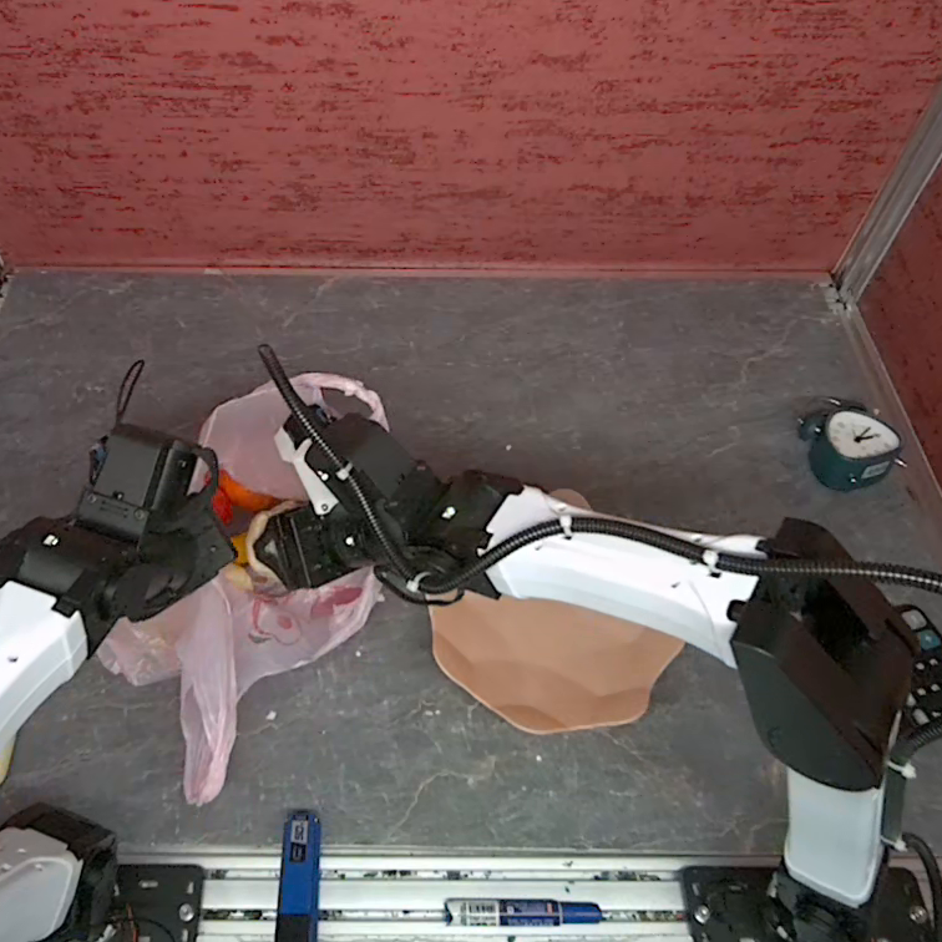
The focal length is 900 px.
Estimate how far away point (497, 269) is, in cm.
127.9
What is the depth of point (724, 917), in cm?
75.0
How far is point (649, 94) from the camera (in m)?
1.051
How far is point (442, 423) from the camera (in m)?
1.083
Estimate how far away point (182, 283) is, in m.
1.231
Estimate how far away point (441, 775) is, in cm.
82.9
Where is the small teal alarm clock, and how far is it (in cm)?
(852, 446), 101.8 cm
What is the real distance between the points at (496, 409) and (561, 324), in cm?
16.9
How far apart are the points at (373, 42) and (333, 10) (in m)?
0.058
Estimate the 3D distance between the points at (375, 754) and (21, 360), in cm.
65.8
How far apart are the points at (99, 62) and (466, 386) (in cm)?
57.3
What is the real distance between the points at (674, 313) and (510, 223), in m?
0.251
